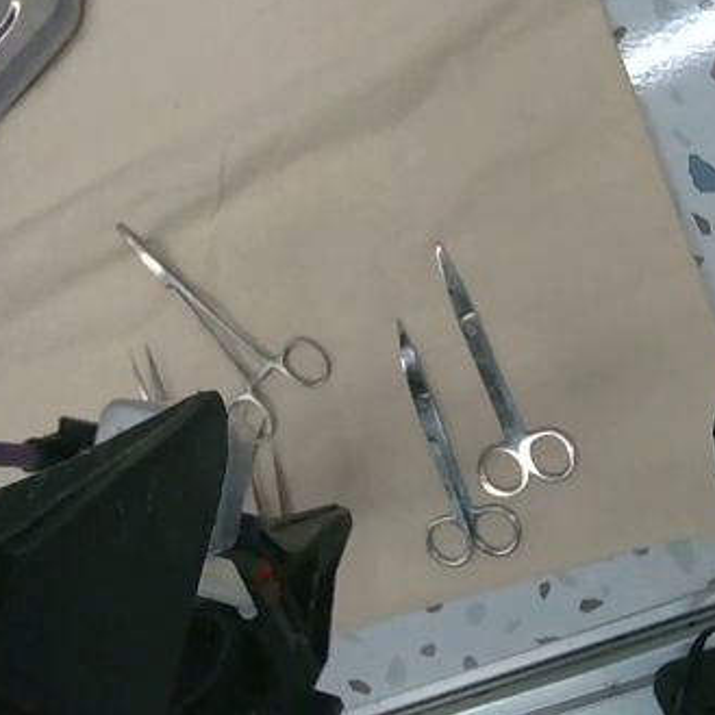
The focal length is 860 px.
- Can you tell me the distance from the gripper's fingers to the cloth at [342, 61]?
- 32.7 centimetres
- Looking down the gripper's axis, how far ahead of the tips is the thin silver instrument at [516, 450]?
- 14.8 centimetres
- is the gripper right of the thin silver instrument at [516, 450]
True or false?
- False
